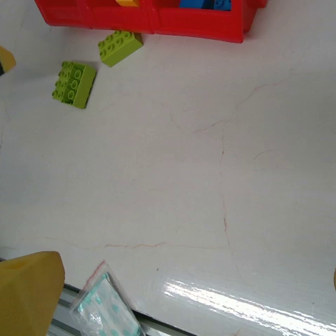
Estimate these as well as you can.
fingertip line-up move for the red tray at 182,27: Left by 18 mm; up by 75 mm.
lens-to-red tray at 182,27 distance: 301 mm.
